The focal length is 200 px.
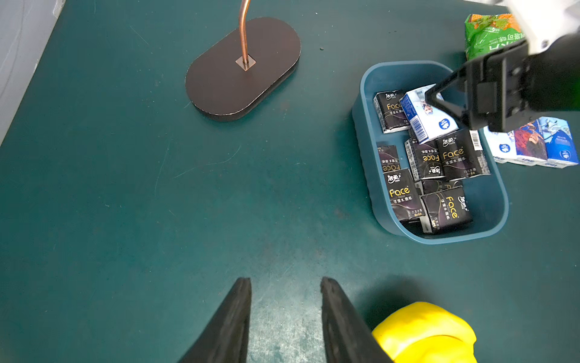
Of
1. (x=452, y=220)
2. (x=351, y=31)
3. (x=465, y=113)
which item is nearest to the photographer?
(x=465, y=113)

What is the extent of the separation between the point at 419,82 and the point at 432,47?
0.487ft

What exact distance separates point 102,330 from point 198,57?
37.4 cm

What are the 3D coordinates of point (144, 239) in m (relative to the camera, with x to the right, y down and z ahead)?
(-0.191, 0.079, 0.272)

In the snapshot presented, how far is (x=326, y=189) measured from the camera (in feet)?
1.009

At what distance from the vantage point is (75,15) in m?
0.355

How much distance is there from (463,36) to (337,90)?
11.98 inches

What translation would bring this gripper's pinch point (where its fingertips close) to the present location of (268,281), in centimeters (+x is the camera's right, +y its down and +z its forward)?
(-2.5, 8.0, 17.4)

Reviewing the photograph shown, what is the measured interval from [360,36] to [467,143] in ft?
0.857

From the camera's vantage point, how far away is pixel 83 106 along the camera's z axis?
1.029 ft

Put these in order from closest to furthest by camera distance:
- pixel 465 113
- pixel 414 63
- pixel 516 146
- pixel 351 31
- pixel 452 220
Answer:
1. pixel 465 113
2. pixel 452 220
3. pixel 414 63
4. pixel 516 146
5. pixel 351 31

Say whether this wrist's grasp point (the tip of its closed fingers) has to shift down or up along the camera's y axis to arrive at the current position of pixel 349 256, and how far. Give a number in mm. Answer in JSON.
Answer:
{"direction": "down", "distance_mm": 55}

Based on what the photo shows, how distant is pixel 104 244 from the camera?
267 mm

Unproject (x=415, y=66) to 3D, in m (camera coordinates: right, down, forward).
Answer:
(0.187, -0.150, 0.295)

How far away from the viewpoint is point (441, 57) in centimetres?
39.1

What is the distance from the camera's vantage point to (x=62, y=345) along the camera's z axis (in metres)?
0.236

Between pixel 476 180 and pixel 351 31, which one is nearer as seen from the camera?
pixel 476 180

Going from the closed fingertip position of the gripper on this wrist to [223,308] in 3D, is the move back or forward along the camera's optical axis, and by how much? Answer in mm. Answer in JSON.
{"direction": "back", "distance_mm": 21}

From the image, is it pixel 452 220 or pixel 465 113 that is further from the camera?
pixel 452 220

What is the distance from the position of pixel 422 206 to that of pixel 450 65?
29.9 centimetres

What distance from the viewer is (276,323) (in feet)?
0.845

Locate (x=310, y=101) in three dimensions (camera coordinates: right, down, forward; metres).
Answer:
(0.040, -0.119, 0.345)

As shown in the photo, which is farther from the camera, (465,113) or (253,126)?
(253,126)

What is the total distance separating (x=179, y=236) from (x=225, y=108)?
18.5 centimetres

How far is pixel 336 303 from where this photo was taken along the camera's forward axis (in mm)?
74

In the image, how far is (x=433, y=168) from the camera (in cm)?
29.7

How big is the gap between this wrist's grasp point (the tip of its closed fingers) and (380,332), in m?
0.202
